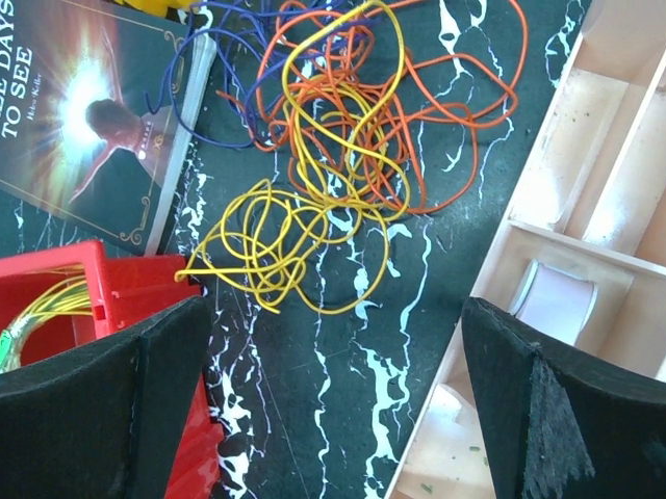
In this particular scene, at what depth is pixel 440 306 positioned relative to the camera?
24.2cm

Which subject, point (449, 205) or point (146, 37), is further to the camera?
point (146, 37)

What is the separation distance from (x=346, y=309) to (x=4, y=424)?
0.620 ft

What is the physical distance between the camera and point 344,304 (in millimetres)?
260

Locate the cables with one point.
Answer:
(353, 157)

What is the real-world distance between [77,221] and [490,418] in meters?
0.298

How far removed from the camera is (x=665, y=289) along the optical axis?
0.149 meters

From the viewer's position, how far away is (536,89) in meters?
0.223

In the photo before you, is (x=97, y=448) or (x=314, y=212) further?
(x=314, y=212)

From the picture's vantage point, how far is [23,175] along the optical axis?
0.329 metres

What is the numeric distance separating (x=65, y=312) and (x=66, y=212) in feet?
0.253

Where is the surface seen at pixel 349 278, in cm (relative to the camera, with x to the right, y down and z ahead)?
(1.0, 1.6, 25.9)

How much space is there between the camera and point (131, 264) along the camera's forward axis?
0.244 m

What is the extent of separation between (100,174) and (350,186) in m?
0.172

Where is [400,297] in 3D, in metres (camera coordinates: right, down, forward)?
(0.038, 0.027, 0.249)

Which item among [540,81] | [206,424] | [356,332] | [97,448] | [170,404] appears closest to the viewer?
[97,448]

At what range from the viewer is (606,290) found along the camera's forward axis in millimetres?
191

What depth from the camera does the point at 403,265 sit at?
0.814 ft
